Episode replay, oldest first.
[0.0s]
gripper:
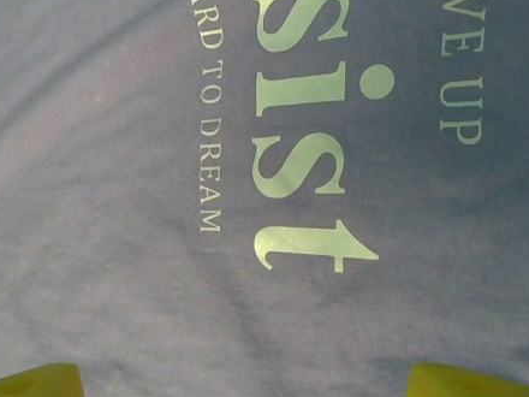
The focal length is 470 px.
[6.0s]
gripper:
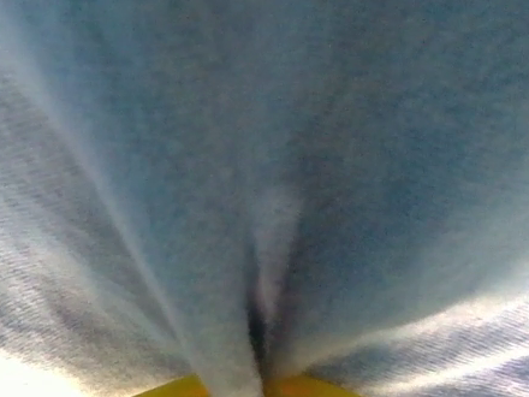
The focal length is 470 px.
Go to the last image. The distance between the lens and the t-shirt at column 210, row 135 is 63mm.
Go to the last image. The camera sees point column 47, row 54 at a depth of 59mm.
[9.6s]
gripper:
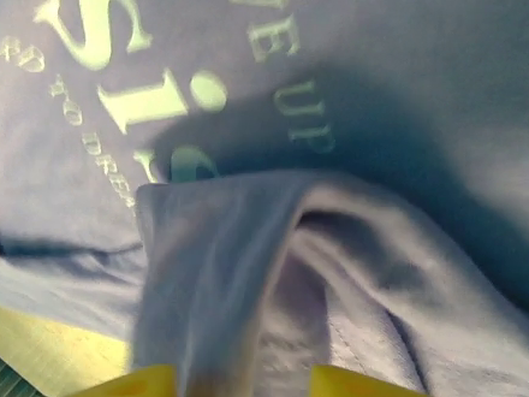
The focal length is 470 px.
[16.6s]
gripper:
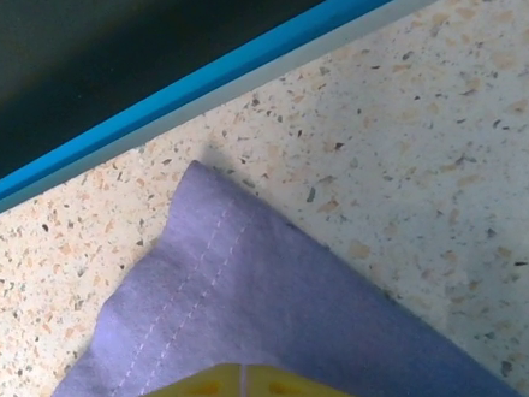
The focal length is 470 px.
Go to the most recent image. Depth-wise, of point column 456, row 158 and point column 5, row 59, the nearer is point column 456, row 158.
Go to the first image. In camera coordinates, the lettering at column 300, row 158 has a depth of 160mm.
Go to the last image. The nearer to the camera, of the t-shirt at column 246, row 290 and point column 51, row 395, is the t-shirt at column 246, row 290.
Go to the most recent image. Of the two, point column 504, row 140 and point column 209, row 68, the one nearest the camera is point column 504, row 140.
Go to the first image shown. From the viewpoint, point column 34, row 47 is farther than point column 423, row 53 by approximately 78mm.
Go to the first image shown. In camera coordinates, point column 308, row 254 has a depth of 158mm.
